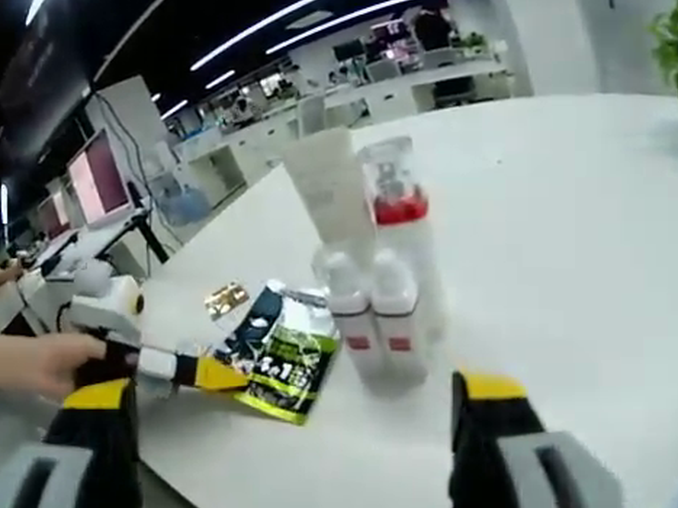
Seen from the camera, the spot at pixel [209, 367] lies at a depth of 9 in.
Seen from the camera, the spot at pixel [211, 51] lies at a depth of 153 in.
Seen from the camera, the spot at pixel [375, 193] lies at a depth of 8 in.
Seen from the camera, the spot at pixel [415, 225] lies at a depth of 8 in.
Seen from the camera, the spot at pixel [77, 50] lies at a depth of 13 in.
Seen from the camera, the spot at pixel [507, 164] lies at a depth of 19 in.
